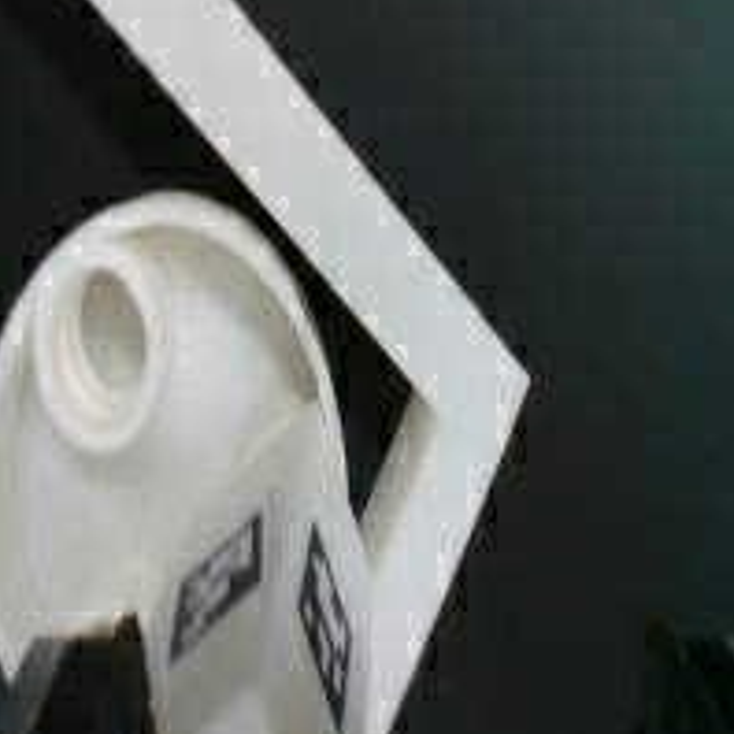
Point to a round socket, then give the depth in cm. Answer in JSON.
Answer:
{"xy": [109, 320], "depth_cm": 17.3}

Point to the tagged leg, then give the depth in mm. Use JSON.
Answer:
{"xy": [276, 598], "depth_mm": 106}

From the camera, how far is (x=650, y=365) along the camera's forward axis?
20.9cm

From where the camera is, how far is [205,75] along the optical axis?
0.15 meters

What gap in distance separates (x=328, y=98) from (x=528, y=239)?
72mm

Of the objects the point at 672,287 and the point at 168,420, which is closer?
the point at 168,420

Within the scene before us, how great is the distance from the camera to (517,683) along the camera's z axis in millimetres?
216

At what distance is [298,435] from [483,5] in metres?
0.10

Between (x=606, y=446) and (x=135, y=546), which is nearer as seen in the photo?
(x=135, y=546)

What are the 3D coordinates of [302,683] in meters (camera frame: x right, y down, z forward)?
(-0.012, 0.032, 0.106)

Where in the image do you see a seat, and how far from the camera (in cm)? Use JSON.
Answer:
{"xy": [342, 220], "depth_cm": 15.9}

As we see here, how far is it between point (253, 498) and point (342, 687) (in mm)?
34

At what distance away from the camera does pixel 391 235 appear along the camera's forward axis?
16.1 centimetres

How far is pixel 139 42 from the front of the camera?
147mm

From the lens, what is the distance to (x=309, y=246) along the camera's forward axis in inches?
6.25

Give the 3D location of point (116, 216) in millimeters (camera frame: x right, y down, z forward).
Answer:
(-66, -22, 155)

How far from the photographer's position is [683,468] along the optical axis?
216 millimetres

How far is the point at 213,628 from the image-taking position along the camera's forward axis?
0.11m

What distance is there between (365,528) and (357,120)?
0.240ft
